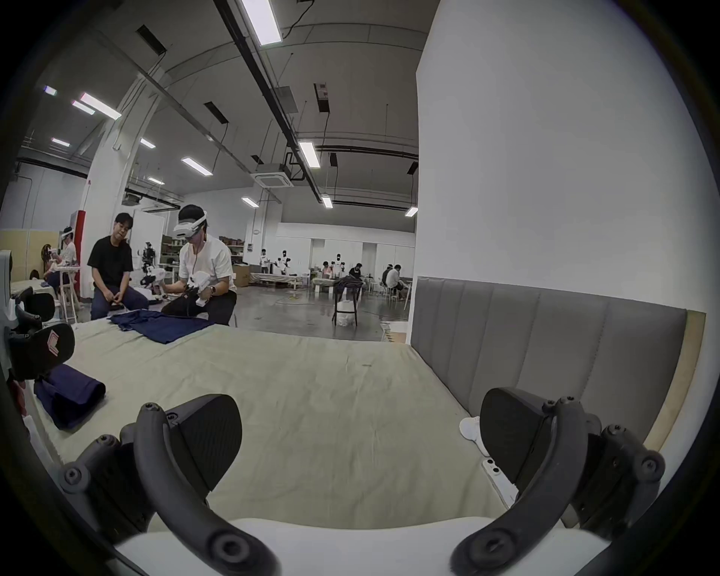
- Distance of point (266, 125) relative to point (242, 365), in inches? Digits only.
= 276.2
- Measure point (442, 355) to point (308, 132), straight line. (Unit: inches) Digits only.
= 271.2
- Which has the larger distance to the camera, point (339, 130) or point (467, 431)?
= point (339, 130)
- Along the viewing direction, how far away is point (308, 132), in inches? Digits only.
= 203.7
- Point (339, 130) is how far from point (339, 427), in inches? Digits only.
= 273.5
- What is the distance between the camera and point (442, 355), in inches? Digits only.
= 28.9
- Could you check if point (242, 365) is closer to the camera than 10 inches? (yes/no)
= no
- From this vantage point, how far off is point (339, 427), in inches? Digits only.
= 17.6
